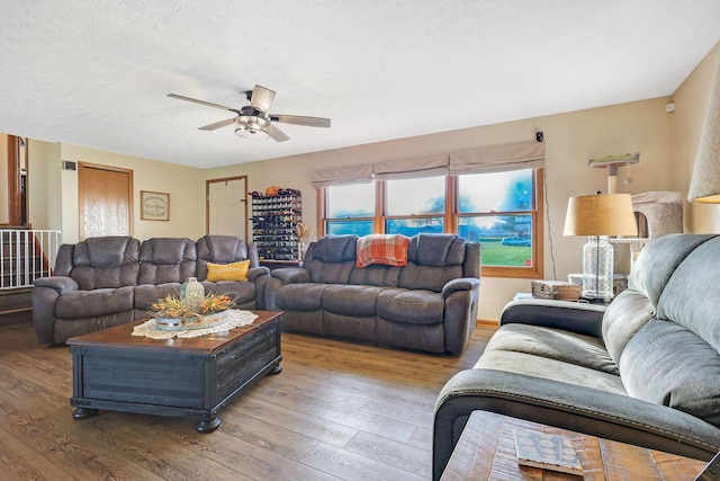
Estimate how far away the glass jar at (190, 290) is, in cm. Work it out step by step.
Edge pixels: (192, 276), (192, 308)
Physical span ≈ 22.7 cm
Apparent span = 308 - 276 = 32 px
Focal length ≈ 330 px
Distance from the camera = focal length × physical span / apparent span = 330 × 22.7 / 32 = 234.1 cm
